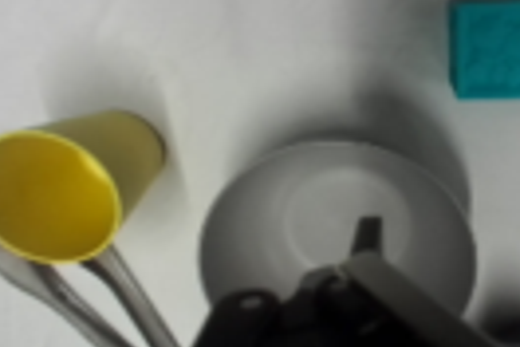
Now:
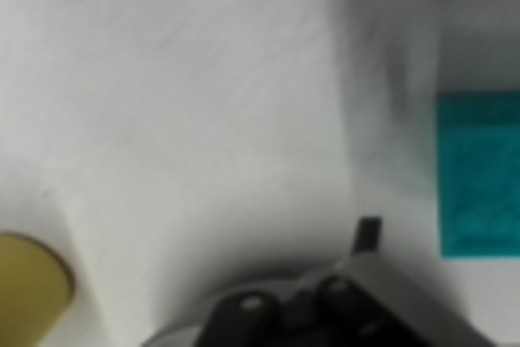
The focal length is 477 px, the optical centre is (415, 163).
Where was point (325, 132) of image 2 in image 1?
[367, 27]
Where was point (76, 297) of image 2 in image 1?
[166, 164]
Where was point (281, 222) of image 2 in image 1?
[332, 100]
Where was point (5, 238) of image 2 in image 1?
[118, 112]
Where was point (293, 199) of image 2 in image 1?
[342, 81]
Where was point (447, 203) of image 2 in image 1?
[463, 57]
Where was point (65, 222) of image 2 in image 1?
[163, 101]
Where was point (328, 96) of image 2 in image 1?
[371, 0]
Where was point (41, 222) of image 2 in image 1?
[144, 102]
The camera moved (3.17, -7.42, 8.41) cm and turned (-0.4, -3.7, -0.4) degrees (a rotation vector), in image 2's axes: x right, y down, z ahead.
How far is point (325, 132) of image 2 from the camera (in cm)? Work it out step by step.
Match in image 1: (367, 27)
Lens distortion: small
With the camera's turn undone = (367, 27) rotated by (0.4, 3.7, 0.4) degrees = (399, 24)
Disparity in y = 24 - 132 = -108 px
Pixels from centre = 24 - 163 = -139 px
Depth = (focal length · move down - pixels from centre · move ahead) / disparity = (477 · (-7.42) - (-139) · 8.41) / (-108) = (-3539.34 - (-1168.99)) / (-108) = -2370.35 / (-108) = 21.9 cm
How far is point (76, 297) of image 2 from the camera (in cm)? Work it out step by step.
Match in image 1: (166, 164)
Lens distortion: small
With the camera's turn undone = (166, 164) rotated by (0.4, 3.7, 0.4) degrees = (204, 159)
Disparity in y = 159 - 297 = -138 px
Pixels from centre = 159 - 163 = -4 px
Depth = (focal length · move down - pixels from centre · move ahead) / disparity = (477 · (-7.42) - (-4) · 8.41) / (-138) = (-3539.34 - (-33.64)) / (-138) = -3505.7 / (-138) = 25.4 cm
